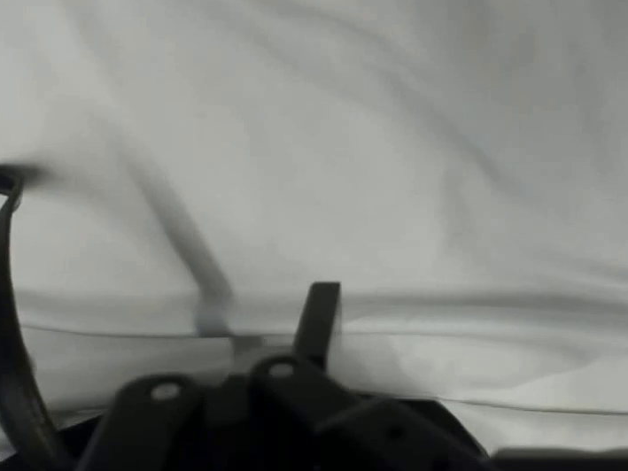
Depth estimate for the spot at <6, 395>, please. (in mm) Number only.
230

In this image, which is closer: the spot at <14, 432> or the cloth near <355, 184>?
spot at <14, 432>

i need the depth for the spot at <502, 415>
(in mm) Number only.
345

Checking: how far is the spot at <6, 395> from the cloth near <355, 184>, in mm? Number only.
165

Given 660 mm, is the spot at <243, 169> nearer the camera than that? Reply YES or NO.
YES.

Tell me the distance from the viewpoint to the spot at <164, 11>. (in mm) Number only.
297

